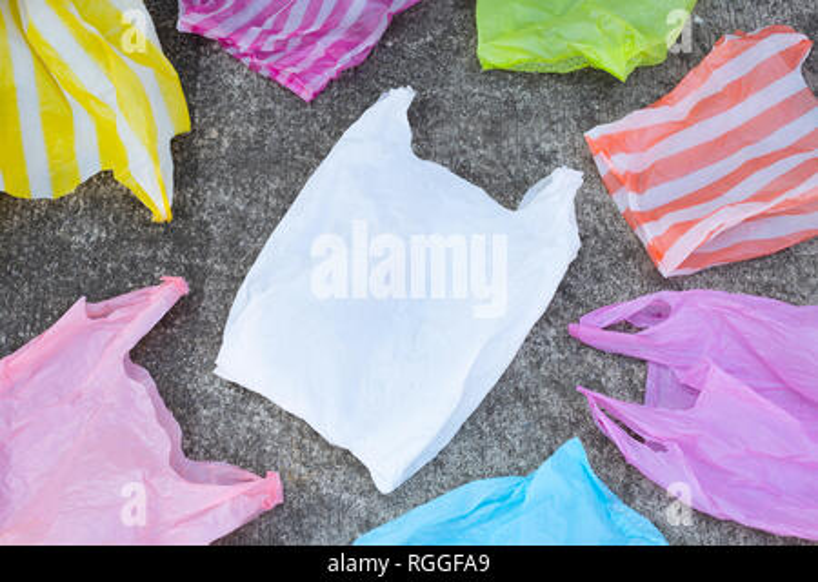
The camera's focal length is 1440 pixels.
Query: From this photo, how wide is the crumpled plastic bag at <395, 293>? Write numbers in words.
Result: thirty-two centimetres
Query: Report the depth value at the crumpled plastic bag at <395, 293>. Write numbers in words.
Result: one hundred seventy-three centimetres
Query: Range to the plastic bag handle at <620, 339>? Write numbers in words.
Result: one hundred seventy-seven centimetres
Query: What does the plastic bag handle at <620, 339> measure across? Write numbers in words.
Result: six centimetres
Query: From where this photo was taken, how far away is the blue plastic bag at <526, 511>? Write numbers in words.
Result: one hundred sixty-seven centimetres
